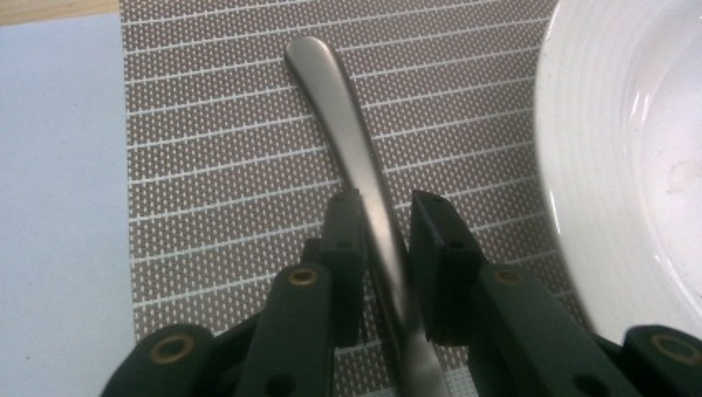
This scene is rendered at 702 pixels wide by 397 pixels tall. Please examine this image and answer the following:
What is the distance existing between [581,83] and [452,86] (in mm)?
43

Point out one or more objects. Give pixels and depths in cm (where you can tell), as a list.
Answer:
- striped placemat (216, 166): 11.5 cm
- silver utensil handle (348, 139): 11.6 cm
- white plate (629, 166)

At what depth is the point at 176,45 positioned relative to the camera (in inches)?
5.01

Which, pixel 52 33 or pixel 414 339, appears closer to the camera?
pixel 414 339

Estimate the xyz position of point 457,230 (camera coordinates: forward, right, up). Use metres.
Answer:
(0.077, 0.023, -0.007)

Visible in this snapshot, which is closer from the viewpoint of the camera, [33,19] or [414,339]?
[414,339]

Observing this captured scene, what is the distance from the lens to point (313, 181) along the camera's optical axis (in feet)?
0.378

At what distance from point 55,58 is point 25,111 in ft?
0.070

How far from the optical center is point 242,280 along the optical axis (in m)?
0.105

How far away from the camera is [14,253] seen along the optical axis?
0.346 feet

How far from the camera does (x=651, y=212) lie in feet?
0.358

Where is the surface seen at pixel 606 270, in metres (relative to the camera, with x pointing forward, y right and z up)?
(0.081, 0.058, -0.016)

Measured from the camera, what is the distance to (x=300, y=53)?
0.411 feet

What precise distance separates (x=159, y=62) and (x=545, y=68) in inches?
4.83

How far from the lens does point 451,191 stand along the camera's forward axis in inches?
4.60

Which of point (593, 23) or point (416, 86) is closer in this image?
point (593, 23)

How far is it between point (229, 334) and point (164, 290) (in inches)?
1.95

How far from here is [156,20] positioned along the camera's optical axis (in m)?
0.130
